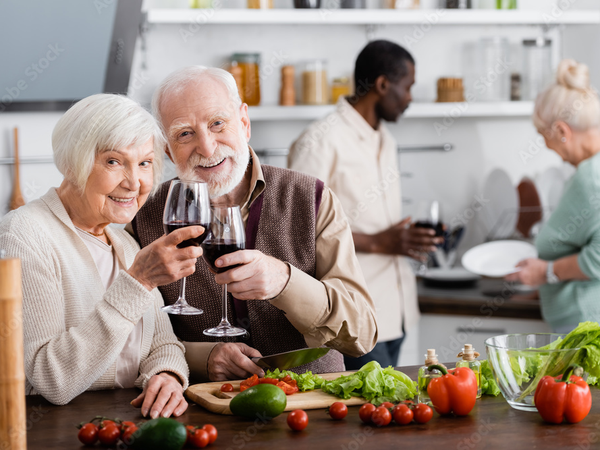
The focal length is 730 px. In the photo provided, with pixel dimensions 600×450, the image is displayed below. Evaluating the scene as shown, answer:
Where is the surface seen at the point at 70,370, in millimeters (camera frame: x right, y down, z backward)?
(-433, 274, -1379)

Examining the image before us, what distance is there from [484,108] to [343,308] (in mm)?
2275

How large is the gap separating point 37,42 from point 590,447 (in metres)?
2.56

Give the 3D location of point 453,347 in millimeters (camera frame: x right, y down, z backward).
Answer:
(698, 558, -3344)

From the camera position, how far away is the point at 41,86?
3.02 meters

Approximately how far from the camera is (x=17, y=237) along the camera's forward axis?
144 centimetres

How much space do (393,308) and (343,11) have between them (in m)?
1.34

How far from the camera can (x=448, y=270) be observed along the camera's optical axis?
11.6 ft

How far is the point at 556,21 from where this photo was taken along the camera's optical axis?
3.63m

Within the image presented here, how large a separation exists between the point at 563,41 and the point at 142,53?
2213 mm

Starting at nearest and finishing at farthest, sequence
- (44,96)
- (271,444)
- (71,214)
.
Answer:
1. (271,444)
2. (71,214)
3. (44,96)

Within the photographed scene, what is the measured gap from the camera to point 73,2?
9.56ft

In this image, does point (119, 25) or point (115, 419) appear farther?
point (119, 25)

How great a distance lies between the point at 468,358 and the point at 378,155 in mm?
1683

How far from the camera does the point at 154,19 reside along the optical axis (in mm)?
3041

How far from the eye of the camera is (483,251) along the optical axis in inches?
131

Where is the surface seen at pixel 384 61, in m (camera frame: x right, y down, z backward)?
(0.34, -0.66, -2.97)

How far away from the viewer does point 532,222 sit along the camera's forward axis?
146 inches

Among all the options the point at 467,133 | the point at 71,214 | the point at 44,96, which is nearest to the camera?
the point at 71,214

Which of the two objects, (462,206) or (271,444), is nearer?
(271,444)

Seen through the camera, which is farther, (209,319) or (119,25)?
(119,25)

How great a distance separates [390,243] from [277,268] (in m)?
1.41

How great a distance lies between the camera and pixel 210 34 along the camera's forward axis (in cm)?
337
